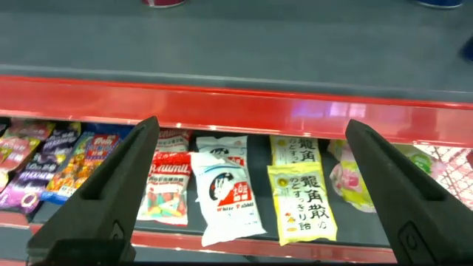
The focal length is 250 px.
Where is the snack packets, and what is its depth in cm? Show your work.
Position in the image: (221, 196)
Endpoints: (215, 156), (234, 239)
Apparent size = √((234 − 215)² + (239 − 156)²) = 85 px
Actual size ≈ 18.4 cm
Distance = focal length × actual size / apparent size = 250 × 18.4 / 85 = 54.1 cm
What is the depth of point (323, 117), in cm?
21.2
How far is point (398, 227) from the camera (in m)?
0.09
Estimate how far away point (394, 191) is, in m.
0.10
